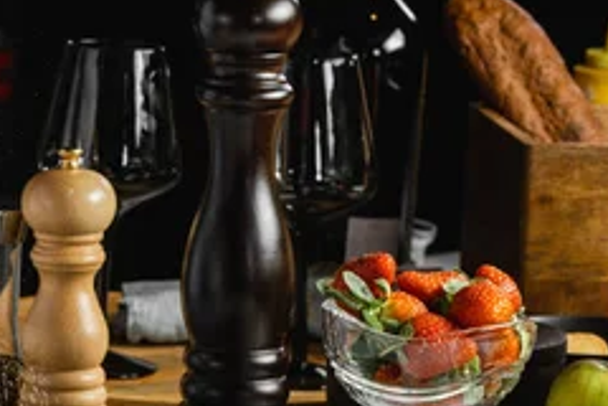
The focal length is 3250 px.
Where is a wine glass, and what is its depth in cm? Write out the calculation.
Position in the image: (320, 173)
Opposite edges: (300, 389), (333, 54)
Span in pixels = sqrt((333 - 300)^2 + (389 - 54)^2) = 337 px
True span: about 20.7 cm
Distance = focal length * true span / span in pixels = 3250 * 20.7 / 337 = 199.6 cm
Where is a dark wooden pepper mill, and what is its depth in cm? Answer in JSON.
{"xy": [241, 214], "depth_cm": 187.1}
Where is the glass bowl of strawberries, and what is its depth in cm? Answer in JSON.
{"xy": [424, 379], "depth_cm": 175.2}
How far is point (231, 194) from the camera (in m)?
1.871
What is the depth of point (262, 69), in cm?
184.7
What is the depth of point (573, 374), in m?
1.812
